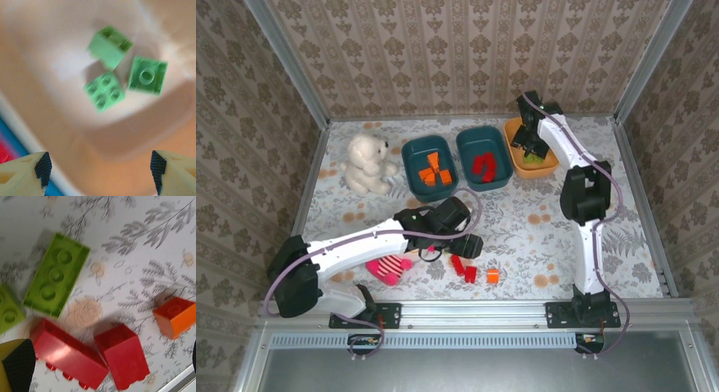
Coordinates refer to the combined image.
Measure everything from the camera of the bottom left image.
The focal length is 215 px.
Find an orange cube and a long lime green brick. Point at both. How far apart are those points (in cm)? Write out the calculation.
Orange cube: at (177, 316), depth ≈ 18.8 cm
Long lime green brick: at (56, 274), depth ≈ 17.3 cm
Gap across the image ≈ 10.9 cm
Depth gap = 18.8 - 17.3 = 1.5 cm
Total distance = sqrt(gap across the image^2 + depth gap^2) = sqrt(10.9^2 + 1.5^2) = 11.0 cm
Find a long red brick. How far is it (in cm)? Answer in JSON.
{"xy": [69, 353], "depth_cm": 15.9}
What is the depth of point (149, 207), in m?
0.206
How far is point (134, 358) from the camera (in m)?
0.176
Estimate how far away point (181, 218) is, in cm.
21.8
